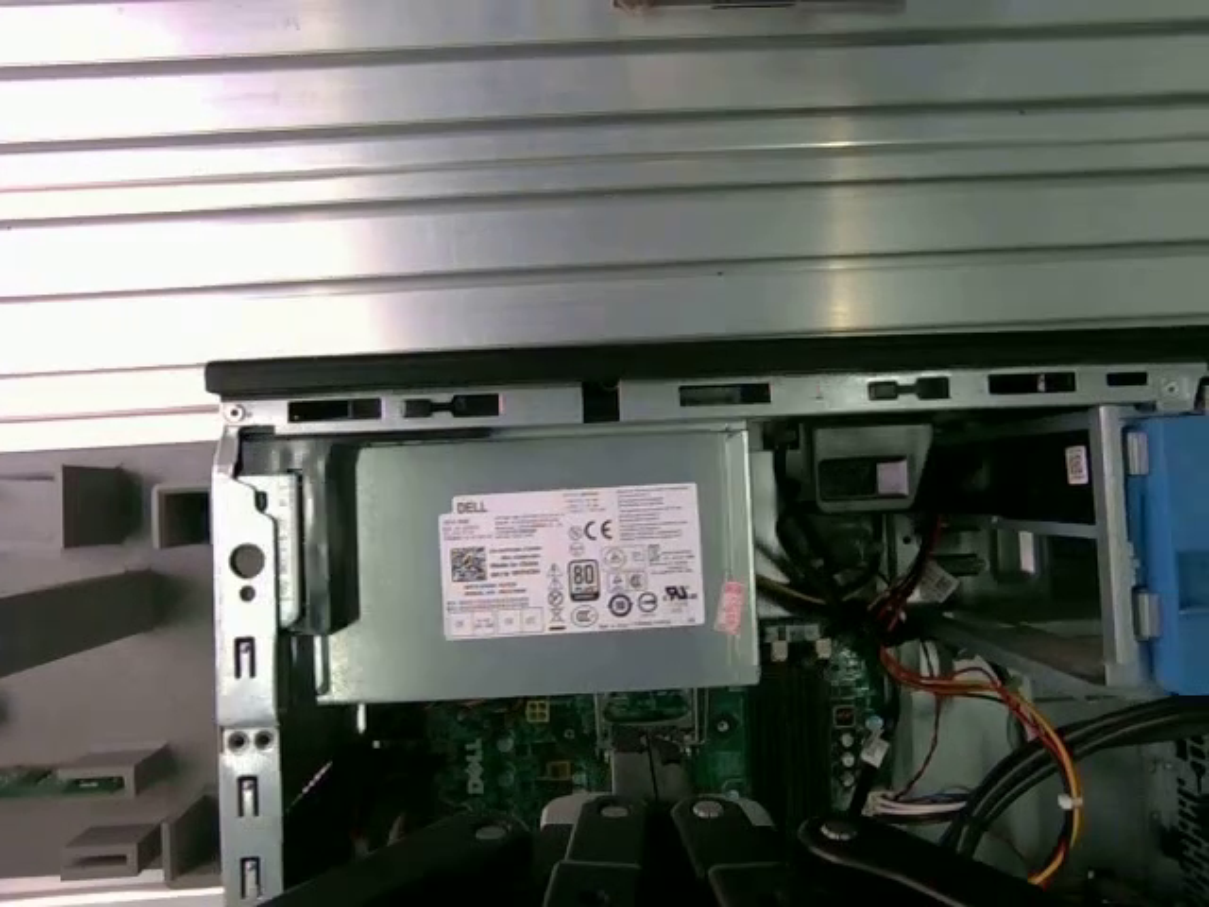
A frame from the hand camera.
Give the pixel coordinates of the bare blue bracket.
x=1172, y=548

